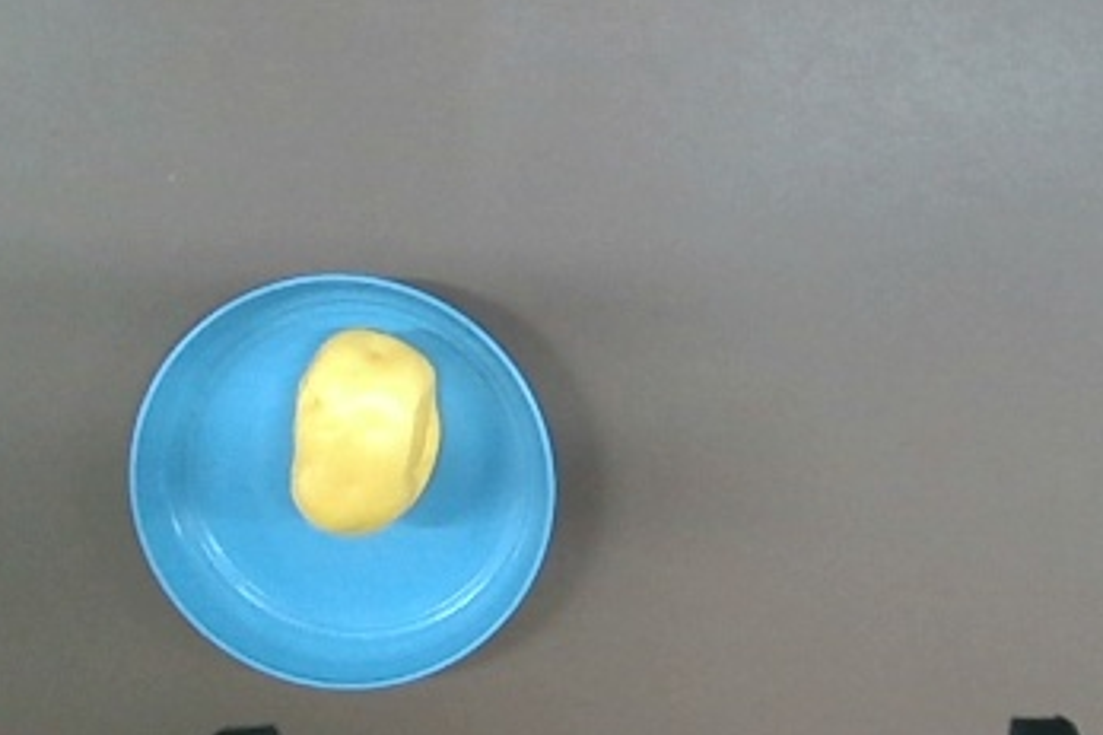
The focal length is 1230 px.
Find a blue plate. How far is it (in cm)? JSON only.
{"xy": [322, 609], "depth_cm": 59.3}
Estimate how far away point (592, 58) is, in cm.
57.1
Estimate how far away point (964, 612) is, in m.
0.605
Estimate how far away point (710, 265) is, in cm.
58.3
